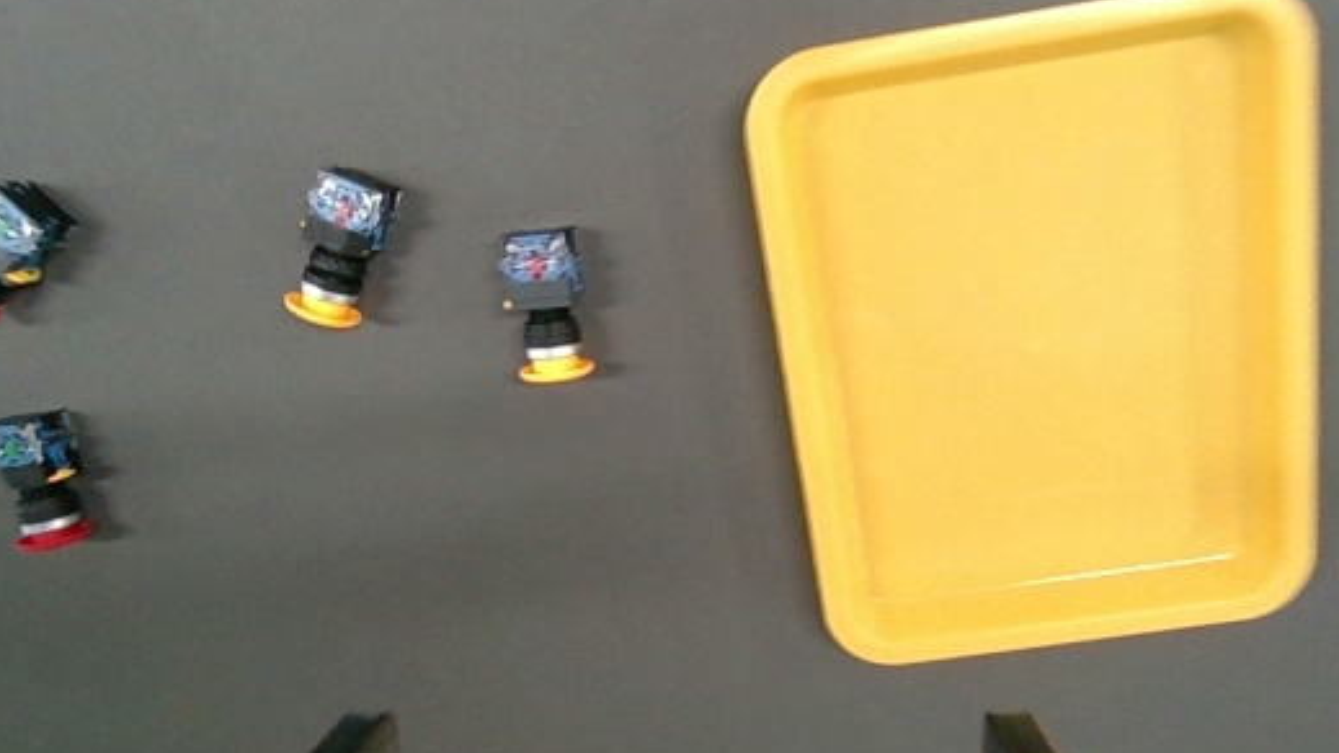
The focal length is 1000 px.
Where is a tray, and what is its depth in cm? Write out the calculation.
Position in the image: (1035, 220)
Edge pixels: (1020, 16), (1109, 634)
Apparent span = sqrt((1109 - 1020)**2 + (634 - 16)**2) = 624 px
True span ~ 33.3 cm
Depth = focal length * true span / apparent span = 1000 * 33.3 / 624 = 53.4 cm
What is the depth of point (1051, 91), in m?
0.492
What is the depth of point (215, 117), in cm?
51.6
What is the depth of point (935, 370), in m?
0.538
